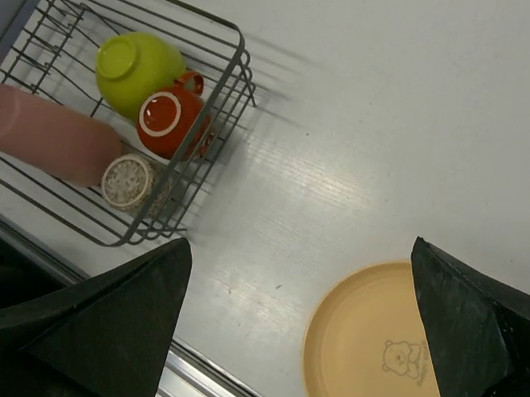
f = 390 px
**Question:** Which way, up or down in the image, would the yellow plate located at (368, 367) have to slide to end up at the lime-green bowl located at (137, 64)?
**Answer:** up

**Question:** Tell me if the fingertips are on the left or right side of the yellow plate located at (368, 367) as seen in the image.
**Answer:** left

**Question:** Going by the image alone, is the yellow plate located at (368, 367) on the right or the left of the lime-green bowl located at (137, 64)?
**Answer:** right

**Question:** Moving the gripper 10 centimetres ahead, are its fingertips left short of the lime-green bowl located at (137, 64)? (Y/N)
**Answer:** Y

